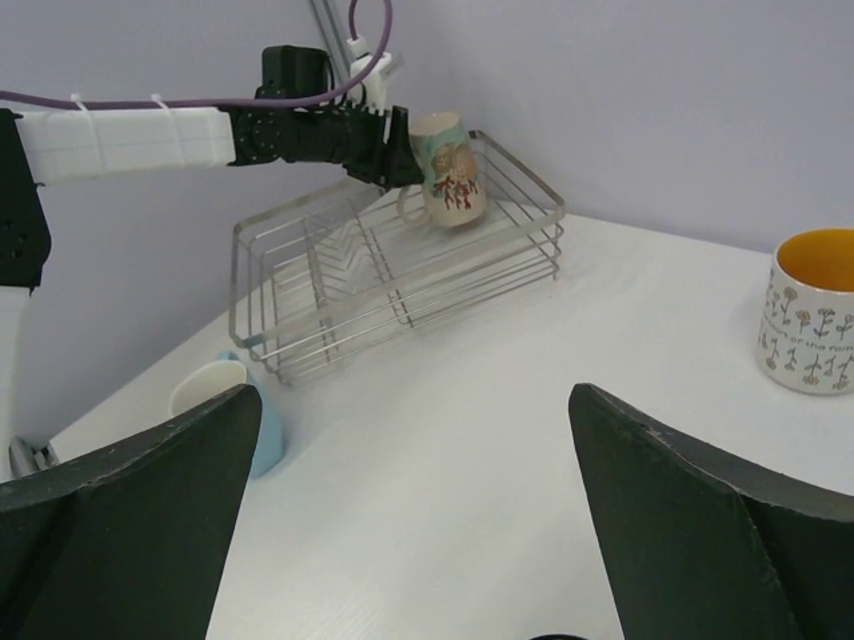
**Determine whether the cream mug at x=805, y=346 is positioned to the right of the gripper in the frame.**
Yep.

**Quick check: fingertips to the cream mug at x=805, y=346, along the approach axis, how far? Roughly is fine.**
17 cm.

